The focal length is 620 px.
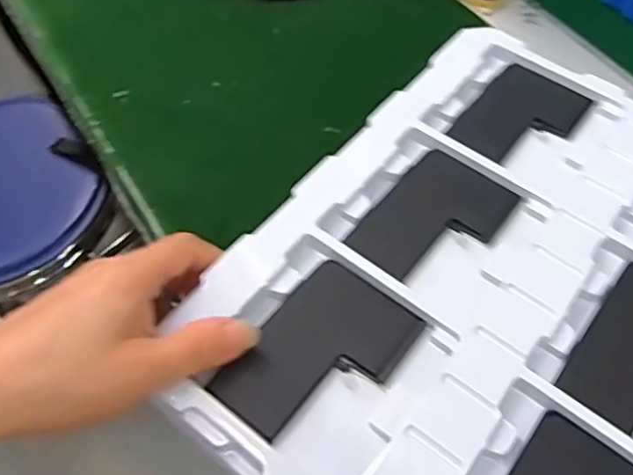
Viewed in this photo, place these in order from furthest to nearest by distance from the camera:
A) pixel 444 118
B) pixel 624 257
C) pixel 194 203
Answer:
pixel 194 203, pixel 444 118, pixel 624 257

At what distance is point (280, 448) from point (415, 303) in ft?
0.32

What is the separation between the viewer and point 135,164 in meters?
0.45

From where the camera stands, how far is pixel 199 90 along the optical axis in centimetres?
47.9

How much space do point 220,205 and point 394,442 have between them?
0.23 metres

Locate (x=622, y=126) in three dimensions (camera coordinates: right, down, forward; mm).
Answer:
(195, -71, 373)

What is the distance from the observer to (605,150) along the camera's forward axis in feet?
1.20

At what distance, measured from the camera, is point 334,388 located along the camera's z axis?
30.0 cm

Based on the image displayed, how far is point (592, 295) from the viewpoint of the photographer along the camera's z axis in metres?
0.32

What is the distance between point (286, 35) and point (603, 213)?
0.934 feet

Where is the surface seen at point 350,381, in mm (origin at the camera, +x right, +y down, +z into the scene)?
(17, 68, 301)

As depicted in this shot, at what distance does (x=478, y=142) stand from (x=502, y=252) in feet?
0.28

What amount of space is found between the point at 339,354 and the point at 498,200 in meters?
0.13

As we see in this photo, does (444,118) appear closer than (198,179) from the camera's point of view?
Yes

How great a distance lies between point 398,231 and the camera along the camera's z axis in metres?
0.35

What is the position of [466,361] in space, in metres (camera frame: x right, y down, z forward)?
(0.072, 0.059, 0.295)

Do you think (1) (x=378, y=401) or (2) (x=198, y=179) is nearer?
(1) (x=378, y=401)

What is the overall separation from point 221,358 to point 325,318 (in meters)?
0.06

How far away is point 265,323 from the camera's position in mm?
318

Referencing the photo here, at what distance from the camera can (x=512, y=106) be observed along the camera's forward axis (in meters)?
0.40

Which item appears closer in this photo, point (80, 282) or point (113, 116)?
point (80, 282)

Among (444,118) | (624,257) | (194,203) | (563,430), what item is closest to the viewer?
(563,430)

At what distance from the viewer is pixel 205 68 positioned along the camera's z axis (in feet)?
1.58
